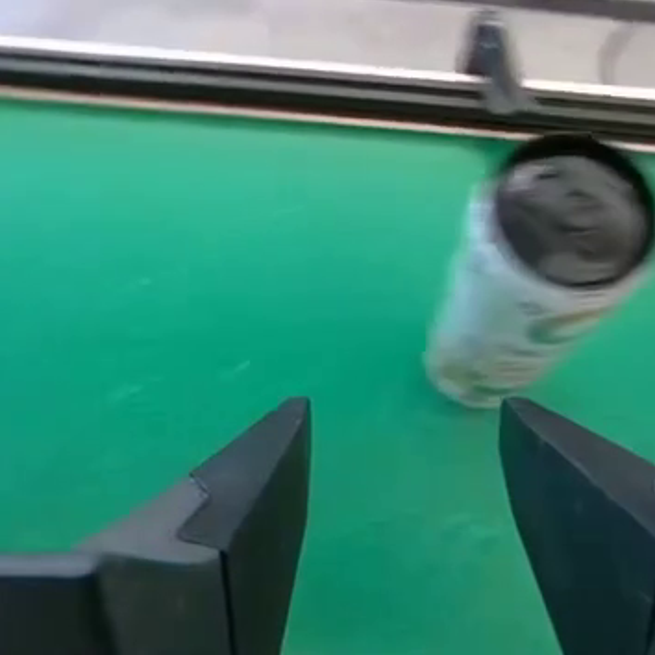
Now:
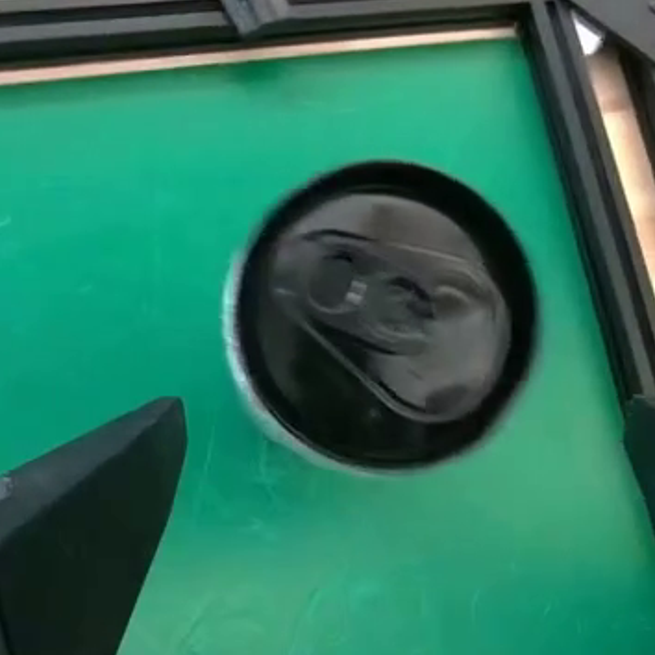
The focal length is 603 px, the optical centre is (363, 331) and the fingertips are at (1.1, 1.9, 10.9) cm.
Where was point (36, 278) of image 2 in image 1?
[304, 248]
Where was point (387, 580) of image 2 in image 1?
[503, 531]
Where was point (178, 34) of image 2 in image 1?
[446, 110]
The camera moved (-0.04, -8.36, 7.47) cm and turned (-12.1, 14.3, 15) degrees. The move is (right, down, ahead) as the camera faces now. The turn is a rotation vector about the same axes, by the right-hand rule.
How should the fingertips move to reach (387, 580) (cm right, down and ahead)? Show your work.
Match in image 1: (503, 531)
Lens distortion: small
Without the rotation = (503, 531) rotated by (12.1, -14.3, -15) degrees = (376, 373)
Shift in y = 373 - 580 = -207 px
Pixels from centre = 373 - 331 = 42 px
Depth = (focal length * move down - pixels from centre * move ahead) / shift = (603 * (-8.36) - 42 * 7.47) / (-207) = (-5041.08 - 313.74) / (-207) = -5354.82 / (-207) = 25.9 cm
Right of the camera = (x - centre x) * depth / focal length = (387 - 363) * 25.9 / 603 = 1.0 cm
Down from the camera = (y - centre y) * depth / focal length = (580 - 331) * 25.9 / 603 = 10.7 cm
From the fingertips = (right, down, depth) - fingertips = (1.0, 10.7, 25.9) - (1.1, 1.9, 10.9) = (-0.1, 8.8, 15.0) cm
If I closed now, would that point be between the fingertips? no
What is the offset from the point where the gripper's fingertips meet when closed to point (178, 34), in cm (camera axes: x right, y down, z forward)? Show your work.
Match in image 1: (446, 110)
Lens distortion: small
Without the rotation = (446, 110) rotated by (12.1, -14.3, -15) degrees = (211, -47)
Shift in y = -47 - 34 = -81 px
Pixels from centre = -47 - 331 = -378 px
Depth = (focal length * move down - pixels from centre * move ahead) / shift = (603 * (-8.36) - (-378) * 7.47) / (-81) = (-5041.08 - (-2823.66)) / (-81) = -2217.42 / (-81) = 27.4 cm
Right of the camera = (x - centre x) * depth / focal length = (178 - 363) * 27.4 / 603 = -8.4 cm
Down from the camera = (y - centre y) * depth / focal length = (34 - 331) * 27.4 / 603 = -13.5 cm
From the fingertips = (right, down, depth) - fingertips = (-8.4, -13.5, 27.4) - (1.1, 1.9, 10.9) = (-9.5, -15.4, 16.5) cm
If I closed now, would that point be between the fingertips? no
